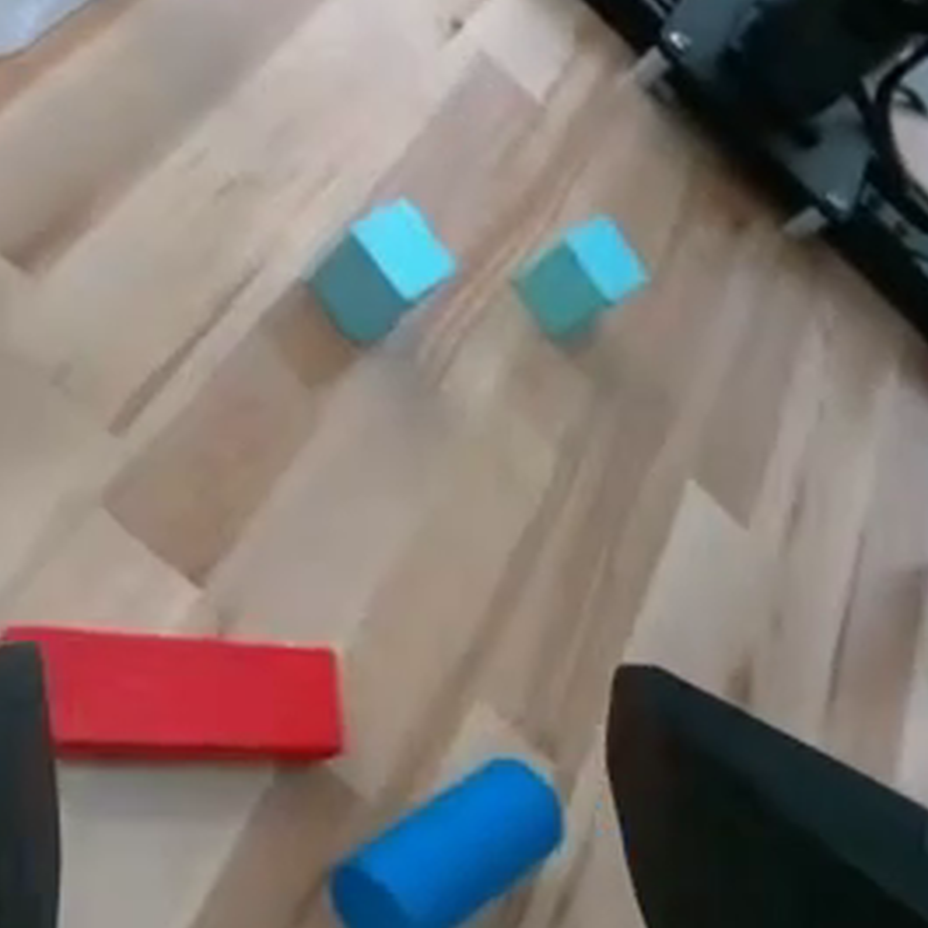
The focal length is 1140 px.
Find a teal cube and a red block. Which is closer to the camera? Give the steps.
Teal cube: at (583, 274), depth ≈ 40.5 cm
Red block: at (155, 695), depth ≈ 27.9 cm
Compare the depths: 27.9 < 40.5
Closer to the camera: red block
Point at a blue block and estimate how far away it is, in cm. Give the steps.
Pixel: (390, 264)
Edges: (329, 318), (429, 225)
Apparent size = sqrt((429 - 329)^2 + (318 - 225)^2) = 137 px
Real size ≈ 4.4 cm
Distance = focal length * real size / apparent size = 1140 * 4.4 / 137 = 36.6 cm
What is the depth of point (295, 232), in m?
0.380
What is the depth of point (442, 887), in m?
0.288
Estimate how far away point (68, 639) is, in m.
0.273
